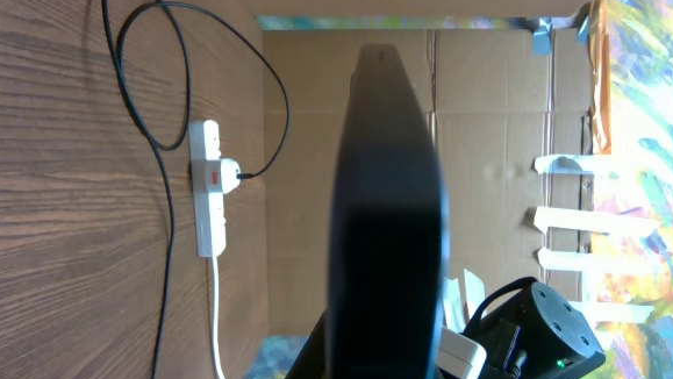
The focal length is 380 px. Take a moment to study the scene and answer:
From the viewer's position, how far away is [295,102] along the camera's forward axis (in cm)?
98.9

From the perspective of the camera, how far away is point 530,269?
3.231 ft

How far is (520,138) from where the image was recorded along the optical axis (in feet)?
3.139

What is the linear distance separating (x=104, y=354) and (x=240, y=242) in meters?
0.419

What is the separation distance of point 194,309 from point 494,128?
0.806 m

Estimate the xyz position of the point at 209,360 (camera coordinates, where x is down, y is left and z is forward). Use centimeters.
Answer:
(27.7, 20.4, 61.1)

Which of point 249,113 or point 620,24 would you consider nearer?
point 249,113

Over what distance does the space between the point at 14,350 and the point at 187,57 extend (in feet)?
1.340

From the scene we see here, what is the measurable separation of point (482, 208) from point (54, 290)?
35.77 inches

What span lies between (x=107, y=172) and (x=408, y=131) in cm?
38.7

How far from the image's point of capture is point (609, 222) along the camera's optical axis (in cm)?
96.2

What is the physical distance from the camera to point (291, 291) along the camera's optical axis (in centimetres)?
102.1

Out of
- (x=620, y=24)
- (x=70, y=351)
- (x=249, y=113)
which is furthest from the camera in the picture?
(x=620, y=24)

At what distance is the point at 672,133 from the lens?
0.934 m

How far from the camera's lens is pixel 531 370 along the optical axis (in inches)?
9.91

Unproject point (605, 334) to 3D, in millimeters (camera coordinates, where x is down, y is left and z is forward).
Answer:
(396, -735, 987)

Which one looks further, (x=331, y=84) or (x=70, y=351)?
(x=331, y=84)

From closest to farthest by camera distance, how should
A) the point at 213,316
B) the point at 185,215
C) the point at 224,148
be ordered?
the point at 185,215, the point at 213,316, the point at 224,148

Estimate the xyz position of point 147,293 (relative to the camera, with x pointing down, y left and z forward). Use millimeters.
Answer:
(119, 216, 437)

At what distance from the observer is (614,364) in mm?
993

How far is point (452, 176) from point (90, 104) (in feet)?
2.688

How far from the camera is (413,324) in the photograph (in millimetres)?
54

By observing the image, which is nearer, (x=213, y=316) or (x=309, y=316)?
(x=213, y=316)
